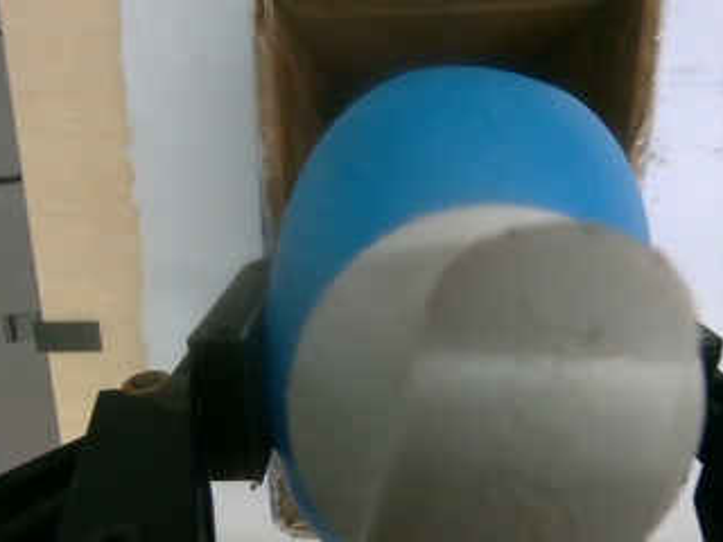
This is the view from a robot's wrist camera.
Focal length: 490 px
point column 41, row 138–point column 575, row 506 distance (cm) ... 36.3
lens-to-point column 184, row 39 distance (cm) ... 28.8
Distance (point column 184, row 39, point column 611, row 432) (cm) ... 30.8
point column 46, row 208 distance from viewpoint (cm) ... 32.5
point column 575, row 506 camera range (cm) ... 5.7
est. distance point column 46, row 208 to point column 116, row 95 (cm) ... 8.8
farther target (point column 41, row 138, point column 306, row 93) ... point column 41, row 138
